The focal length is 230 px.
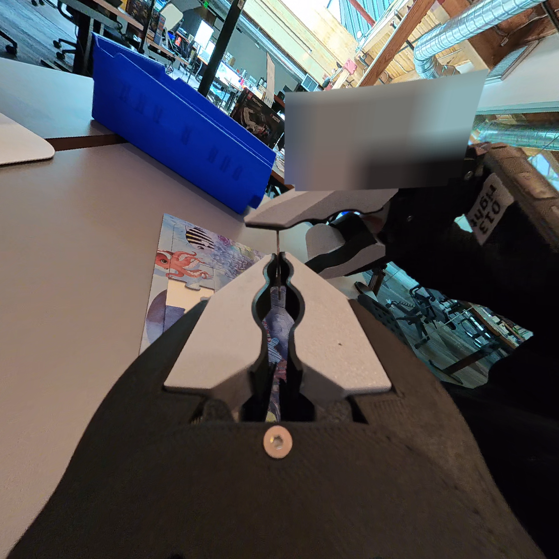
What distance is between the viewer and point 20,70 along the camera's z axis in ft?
1.084

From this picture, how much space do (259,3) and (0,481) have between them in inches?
282.72

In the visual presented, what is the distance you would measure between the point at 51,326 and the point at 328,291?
0.170 meters

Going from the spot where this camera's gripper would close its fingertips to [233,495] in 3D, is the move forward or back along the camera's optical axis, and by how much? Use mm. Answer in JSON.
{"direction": "back", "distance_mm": 110}

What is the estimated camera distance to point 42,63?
2.018 metres

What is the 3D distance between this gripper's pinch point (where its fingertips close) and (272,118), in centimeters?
169.5

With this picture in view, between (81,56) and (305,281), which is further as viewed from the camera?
(81,56)

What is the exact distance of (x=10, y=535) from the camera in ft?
0.298

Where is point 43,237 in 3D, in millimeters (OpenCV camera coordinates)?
(-183, -33, 182)

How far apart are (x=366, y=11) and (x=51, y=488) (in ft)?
21.574

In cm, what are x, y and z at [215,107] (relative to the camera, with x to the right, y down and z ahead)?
(-14.0, -37.5, 51.2)

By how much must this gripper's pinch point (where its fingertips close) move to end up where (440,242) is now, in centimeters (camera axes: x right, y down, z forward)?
(21.9, -3.4, 16.7)

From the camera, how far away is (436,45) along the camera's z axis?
9.354ft

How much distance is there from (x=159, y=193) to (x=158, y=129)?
12.0 centimetres

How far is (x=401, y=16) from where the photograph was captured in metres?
3.416

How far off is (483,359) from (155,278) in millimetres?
4904

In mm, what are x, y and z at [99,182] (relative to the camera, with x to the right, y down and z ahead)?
(-204, -110, 266)

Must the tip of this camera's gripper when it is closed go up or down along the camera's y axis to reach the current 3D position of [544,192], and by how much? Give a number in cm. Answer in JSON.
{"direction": "up", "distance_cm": 3.3}

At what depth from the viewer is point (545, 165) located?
133.35 inches

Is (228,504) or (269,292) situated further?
(269,292)

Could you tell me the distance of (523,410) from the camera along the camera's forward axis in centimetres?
29.6

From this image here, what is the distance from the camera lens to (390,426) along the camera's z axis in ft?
0.181

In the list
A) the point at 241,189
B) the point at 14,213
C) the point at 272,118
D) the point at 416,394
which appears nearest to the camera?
the point at 416,394

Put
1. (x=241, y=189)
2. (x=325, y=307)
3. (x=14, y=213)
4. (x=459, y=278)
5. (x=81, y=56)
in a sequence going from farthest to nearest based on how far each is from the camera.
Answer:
(x=81, y=56) > (x=241, y=189) > (x=459, y=278) > (x=14, y=213) > (x=325, y=307)

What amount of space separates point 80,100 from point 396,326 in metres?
0.680

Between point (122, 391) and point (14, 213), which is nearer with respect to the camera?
point (122, 391)

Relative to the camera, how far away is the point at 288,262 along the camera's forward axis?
0.390ft
